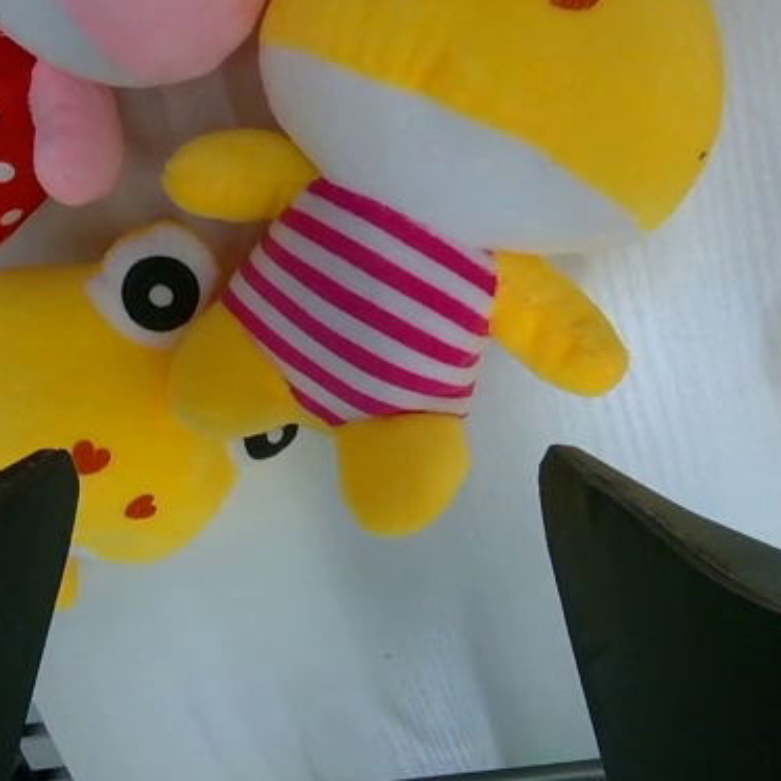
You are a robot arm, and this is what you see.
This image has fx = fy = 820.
Q1. What width must the gripper clear to close on the pink-striped shirt? [m] Use a full sentence.
A1. The breadth of the pink-striped shirt is about 0.074 m.

Q2. distance camera the pink-striped shirt
[m] Use a full sentence.
A2. By my estimate, the pink-striped shirt is 0.222 m from the camera.

